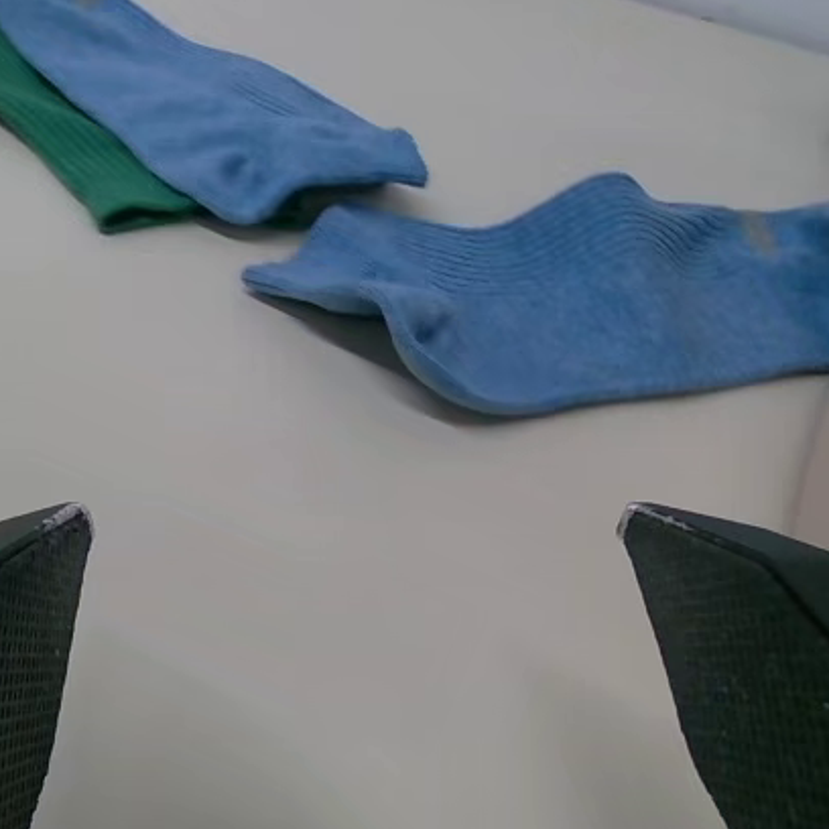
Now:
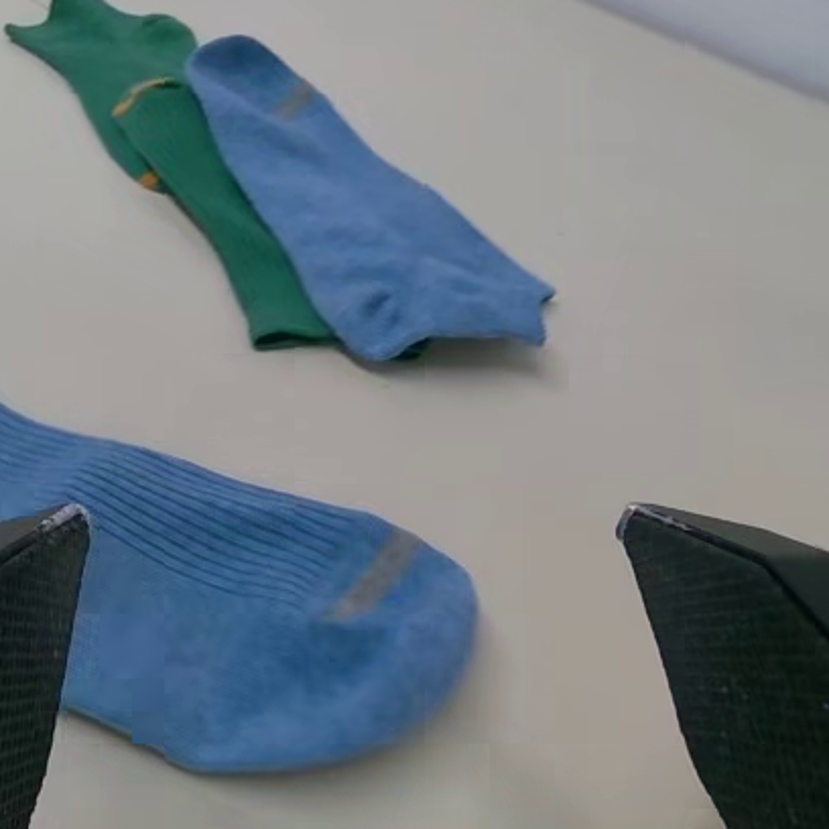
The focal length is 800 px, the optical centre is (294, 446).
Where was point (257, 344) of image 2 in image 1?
[105, 227]
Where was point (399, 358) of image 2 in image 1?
[272, 218]
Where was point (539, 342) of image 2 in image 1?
[421, 181]
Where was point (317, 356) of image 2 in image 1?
[177, 232]
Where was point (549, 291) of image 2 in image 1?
[413, 141]
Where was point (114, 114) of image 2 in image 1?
out of view
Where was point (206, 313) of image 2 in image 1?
[34, 206]
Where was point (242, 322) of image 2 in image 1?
[81, 209]
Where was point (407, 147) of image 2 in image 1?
[220, 34]
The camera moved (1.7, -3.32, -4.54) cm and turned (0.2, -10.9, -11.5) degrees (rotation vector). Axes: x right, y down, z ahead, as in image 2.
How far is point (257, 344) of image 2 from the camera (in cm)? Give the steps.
Match in image 1: (105, 227)
Lens distortion: small
Corrected for the turn = (105, 227) rotated by (-0.2, 10.9, 11.5) degrees = (305, 217)
Parallax in y = 217 - 344 = -127 px
Pixels from centre = 217 - 446 = -229 px
Depth = (focal length * move down - pixels from centre * move ahead) / parallax = (800 * (-3.32) - (-229) * (-4.54)) / (-127) = (-2656 - 1039.66) / (-127) = -3695.66 / (-127) = 29.1 cm
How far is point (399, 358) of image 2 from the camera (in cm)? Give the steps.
Match in image 1: (272, 218)
Lens distortion: small
Corrected for the turn = (272, 218) rotated by (-0.2, 10.9, 11.5) degrees = (471, 232)
Parallax in y = 232 - 358 = -126 px
Pixels from centre = 232 - 446 = -214 px
Depth = (focal length * move down - pixels from centre * move ahead) / parallax = (800 * (-3.32) - (-214) * (-4.54)) / (-126) = (-2656 - 971.56) / (-126) = -3627.56 / (-126) = 28.8 cm
